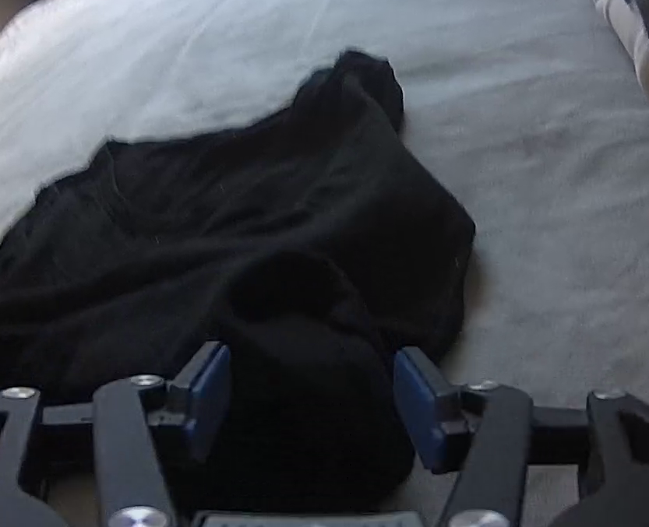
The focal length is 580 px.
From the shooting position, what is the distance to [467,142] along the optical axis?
32.1 centimetres

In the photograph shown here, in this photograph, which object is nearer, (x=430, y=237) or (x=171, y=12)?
(x=430, y=237)

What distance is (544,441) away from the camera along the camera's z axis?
8.9cm

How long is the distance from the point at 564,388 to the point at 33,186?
50.5 cm

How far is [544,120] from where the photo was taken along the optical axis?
30.7cm

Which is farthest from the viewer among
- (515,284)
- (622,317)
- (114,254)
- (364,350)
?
(114,254)

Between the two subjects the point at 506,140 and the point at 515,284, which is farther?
the point at 506,140

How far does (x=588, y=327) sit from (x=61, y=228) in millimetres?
364

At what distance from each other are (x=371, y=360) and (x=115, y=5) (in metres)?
1.19

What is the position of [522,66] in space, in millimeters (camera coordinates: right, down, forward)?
(133, -129, 355)

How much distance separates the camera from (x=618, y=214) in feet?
0.79

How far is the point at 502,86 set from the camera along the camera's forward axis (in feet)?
1.13

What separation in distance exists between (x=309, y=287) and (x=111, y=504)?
0.447 ft

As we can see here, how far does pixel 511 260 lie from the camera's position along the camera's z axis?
0.811 feet

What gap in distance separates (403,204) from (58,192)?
323 mm

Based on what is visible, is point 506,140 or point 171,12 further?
point 171,12

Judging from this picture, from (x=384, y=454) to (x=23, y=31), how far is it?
1660 millimetres

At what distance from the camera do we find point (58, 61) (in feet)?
2.98

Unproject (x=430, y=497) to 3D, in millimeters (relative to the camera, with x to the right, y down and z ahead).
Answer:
(32, 72, 166)

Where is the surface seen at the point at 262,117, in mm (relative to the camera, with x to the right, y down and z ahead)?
(-45, -104, 404)

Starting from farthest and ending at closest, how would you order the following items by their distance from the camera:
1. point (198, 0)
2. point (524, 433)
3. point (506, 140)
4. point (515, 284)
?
point (198, 0), point (506, 140), point (515, 284), point (524, 433)

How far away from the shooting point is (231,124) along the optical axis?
1.451 ft

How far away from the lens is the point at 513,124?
0.32 metres
